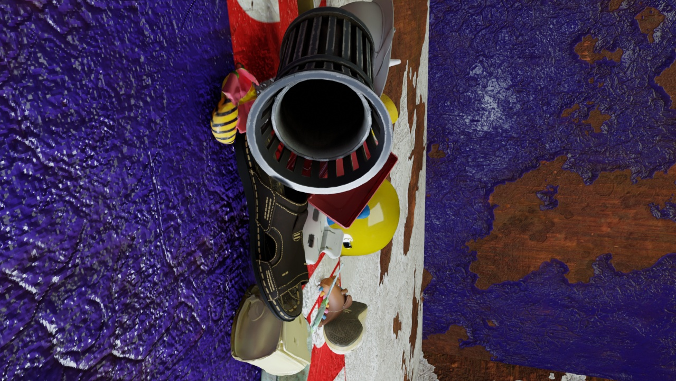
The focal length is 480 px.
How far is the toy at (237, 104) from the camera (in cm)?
59.3
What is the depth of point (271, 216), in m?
0.601
